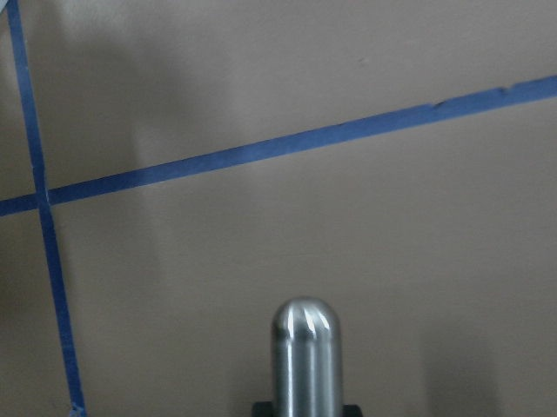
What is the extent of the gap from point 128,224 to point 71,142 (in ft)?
0.208

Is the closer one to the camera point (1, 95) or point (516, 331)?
point (516, 331)

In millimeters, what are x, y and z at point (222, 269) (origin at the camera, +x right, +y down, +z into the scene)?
(-31, 33, 226)

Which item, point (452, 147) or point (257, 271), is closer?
point (452, 147)

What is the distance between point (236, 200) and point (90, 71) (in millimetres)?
122

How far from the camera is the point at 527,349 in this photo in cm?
18.9

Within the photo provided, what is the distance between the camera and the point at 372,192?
206 millimetres

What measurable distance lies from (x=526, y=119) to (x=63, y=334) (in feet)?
0.932

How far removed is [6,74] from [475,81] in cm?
27.9

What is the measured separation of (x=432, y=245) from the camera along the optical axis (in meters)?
0.199

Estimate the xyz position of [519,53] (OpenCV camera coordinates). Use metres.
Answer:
(0.113, -0.074, 0.189)

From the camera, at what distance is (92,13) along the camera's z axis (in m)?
0.244

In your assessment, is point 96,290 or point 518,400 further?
point 96,290

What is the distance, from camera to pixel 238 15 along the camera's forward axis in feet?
0.728

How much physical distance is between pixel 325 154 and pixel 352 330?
0.093 metres

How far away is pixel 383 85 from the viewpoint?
0.669 ft

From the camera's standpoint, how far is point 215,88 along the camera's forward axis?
0.226 m

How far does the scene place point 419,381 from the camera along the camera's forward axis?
0.201 m

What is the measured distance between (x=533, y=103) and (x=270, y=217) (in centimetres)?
13.8

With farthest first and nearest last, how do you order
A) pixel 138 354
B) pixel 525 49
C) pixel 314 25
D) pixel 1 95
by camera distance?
pixel 1 95 → pixel 138 354 → pixel 314 25 → pixel 525 49

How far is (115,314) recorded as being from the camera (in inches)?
9.53

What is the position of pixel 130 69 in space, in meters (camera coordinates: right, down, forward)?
(-0.088, -0.083, 0.238)

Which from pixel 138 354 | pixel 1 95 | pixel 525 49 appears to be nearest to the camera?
pixel 525 49
